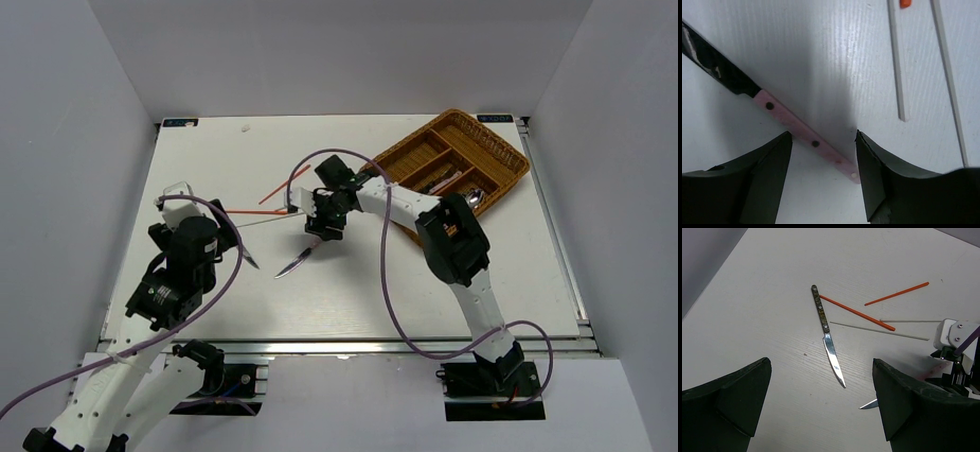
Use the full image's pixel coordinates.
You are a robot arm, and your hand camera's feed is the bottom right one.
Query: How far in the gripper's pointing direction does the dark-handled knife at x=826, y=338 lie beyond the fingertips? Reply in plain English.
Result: Along the tool axis, the dark-handled knife at x=826, y=338 sits beyond the tool tip by 6.7 in.
